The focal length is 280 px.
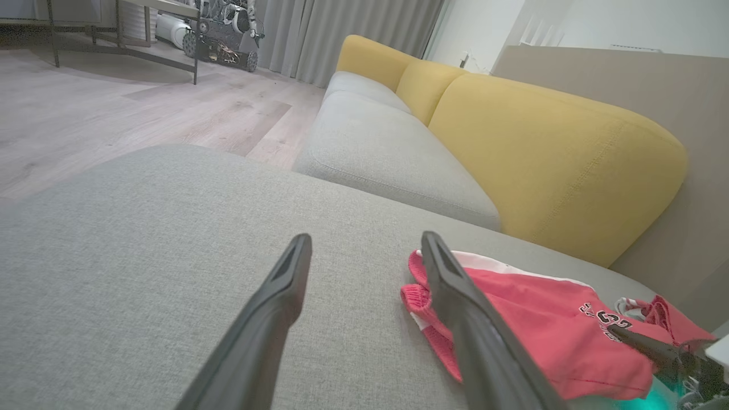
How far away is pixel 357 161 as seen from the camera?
0.664m

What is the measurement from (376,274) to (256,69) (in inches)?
142.05

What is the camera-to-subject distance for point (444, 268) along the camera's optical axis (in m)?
0.086

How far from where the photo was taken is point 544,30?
1572mm

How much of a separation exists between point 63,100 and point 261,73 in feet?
7.230

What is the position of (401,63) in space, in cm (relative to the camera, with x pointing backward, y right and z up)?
(-258.6, 34.4, 144.8)

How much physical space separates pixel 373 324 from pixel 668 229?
2.865 feet

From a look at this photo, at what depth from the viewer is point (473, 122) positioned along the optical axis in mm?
1120

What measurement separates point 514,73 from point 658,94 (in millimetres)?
853

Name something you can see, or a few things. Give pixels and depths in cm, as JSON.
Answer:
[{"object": "garment", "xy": [541, 336], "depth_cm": 25.7}]

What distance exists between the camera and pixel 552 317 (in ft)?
0.913

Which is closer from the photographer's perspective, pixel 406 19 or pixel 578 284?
pixel 578 284

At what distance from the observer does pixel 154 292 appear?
207 mm

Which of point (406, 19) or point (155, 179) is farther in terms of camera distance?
point (406, 19)

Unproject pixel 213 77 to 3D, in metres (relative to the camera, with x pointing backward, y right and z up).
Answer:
(-2.258, -1.244, 1.164)

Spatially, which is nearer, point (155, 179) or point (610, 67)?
point (155, 179)

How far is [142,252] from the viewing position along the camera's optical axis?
0.763 feet

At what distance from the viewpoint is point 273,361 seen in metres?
0.066
